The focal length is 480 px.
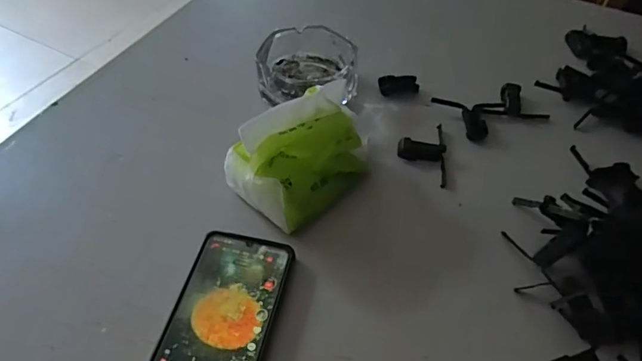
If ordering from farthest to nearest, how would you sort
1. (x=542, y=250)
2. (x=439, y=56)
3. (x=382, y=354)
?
(x=439, y=56) > (x=542, y=250) > (x=382, y=354)

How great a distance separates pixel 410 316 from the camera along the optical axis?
0.386 meters

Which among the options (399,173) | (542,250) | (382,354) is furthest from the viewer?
(399,173)

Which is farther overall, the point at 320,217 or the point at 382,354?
the point at 320,217

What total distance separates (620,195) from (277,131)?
0.342 m

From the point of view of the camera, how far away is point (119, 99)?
21.29 inches

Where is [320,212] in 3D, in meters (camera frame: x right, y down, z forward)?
(0.000, 0.030, 0.444)

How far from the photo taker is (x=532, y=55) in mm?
608

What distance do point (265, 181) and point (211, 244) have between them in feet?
0.244

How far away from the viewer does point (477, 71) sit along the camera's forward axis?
0.582 meters

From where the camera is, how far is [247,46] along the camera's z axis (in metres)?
0.618

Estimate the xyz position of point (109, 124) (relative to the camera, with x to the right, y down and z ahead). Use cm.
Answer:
(-23.1, -6.1, 51.8)

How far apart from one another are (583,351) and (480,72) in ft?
1.122

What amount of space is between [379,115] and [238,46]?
0.698ft

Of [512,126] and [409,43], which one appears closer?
[512,126]

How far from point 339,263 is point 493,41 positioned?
1.251ft

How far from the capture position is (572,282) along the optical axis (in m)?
0.387

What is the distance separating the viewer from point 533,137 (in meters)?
0.515

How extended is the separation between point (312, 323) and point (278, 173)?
0.125 meters

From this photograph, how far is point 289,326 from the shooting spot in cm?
37.7

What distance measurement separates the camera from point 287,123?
40.7 centimetres

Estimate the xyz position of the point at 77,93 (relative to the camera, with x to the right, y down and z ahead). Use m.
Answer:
(-0.276, -0.099, 0.539)

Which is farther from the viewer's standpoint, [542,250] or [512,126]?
[512,126]
